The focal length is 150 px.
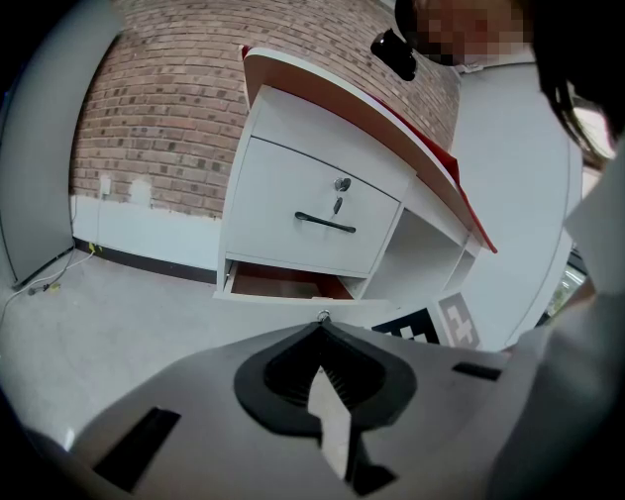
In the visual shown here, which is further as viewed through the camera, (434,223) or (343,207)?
(434,223)

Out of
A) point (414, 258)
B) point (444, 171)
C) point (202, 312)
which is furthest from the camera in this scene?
point (414, 258)

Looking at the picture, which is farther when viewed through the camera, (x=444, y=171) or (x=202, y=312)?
(x=202, y=312)

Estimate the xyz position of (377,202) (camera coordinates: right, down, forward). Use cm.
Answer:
(12.5, -9.2, 26.6)

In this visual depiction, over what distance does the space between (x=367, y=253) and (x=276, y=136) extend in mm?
274

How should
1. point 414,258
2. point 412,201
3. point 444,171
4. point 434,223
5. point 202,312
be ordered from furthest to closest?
point 414,258 > point 202,312 > point 434,223 > point 412,201 > point 444,171

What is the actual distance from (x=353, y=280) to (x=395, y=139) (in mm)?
330

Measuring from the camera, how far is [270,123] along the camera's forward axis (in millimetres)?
165

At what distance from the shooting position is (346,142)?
20.3 cm

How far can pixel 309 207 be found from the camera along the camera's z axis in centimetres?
23.2

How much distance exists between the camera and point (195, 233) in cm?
66.1

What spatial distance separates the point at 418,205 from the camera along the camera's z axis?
0.317 m

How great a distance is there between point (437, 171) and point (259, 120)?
318mm

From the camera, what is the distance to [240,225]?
0.211m

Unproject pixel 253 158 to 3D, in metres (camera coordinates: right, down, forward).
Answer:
(-0.082, -0.125, 0.179)

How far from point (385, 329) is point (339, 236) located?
0.187 metres

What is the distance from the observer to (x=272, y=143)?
178 mm

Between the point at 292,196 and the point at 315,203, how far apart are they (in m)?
0.038

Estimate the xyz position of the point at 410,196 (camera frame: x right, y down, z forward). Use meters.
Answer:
(0.225, -0.124, 0.297)

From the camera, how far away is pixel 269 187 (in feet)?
0.665

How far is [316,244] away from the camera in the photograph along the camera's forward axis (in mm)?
263

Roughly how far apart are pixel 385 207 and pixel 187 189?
84.6 centimetres

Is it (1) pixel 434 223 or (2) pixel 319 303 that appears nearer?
(2) pixel 319 303
